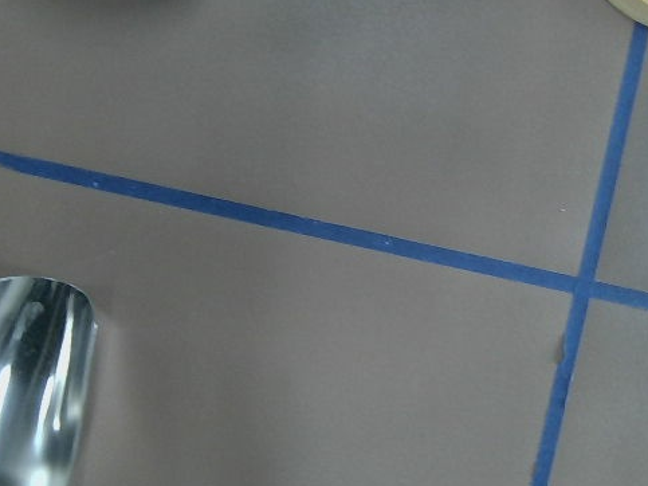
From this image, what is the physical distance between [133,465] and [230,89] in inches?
8.75

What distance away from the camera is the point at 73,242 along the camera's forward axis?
35.6 centimetres

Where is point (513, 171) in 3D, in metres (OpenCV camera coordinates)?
(0.110, -0.042, 0.362)

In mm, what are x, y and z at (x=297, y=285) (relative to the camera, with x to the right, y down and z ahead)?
(-15, 24, 358)

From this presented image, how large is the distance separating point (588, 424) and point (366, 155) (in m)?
0.204

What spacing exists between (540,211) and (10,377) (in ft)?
1.010

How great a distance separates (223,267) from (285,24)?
0.144 meters

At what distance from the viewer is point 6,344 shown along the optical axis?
1.087ft

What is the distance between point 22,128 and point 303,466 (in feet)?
0.824

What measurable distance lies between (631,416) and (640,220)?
11.5 centimetres

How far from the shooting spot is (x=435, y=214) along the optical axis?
14.18 inches

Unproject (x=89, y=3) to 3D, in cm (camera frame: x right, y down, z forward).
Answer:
(-13.4, -13.6, 36.0)

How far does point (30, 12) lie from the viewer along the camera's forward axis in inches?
14.13

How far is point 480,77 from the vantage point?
36.3cm

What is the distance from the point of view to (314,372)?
35.6cm

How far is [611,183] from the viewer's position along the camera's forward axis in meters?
0.363

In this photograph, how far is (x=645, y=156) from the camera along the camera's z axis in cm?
36.4

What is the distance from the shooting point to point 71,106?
35.8cm
